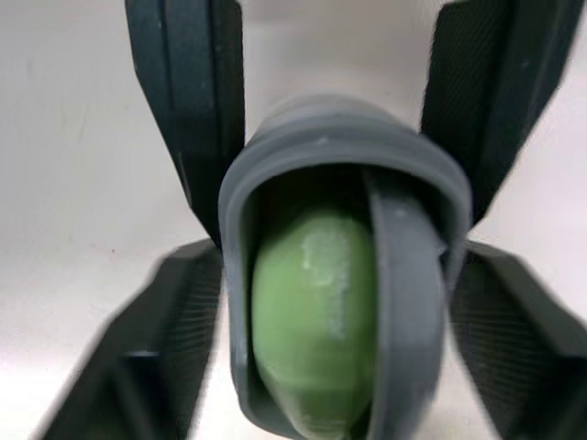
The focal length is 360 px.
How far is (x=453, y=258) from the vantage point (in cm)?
6.4

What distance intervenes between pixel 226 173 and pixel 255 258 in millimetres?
17

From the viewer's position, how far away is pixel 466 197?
60 millimetres

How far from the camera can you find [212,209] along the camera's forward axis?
2.61 inches

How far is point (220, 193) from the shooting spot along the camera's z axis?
0.203 feet

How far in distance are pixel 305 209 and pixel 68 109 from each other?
0.407ft

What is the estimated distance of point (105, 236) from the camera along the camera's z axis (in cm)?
13.5

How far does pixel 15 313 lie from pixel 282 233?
0.14 meters

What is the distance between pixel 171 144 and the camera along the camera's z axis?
63 millimetres

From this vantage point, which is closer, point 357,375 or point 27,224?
point 357,375

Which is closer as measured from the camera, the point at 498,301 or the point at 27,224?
the point at 498,301

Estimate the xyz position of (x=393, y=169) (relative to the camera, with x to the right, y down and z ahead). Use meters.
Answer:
(0.017, -0.009, 0.061)

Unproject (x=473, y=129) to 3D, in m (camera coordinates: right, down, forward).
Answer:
(0.031, -0.016, 0.061)

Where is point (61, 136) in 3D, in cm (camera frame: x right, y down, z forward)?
(-9.1, -3.2, 13.6)

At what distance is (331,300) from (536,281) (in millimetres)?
43

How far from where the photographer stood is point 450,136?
64mm

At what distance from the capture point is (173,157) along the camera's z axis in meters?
0.06

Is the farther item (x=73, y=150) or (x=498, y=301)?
(x=73, y=150)

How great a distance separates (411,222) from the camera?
5.7 cm

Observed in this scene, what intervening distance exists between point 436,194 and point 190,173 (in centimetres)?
4.4
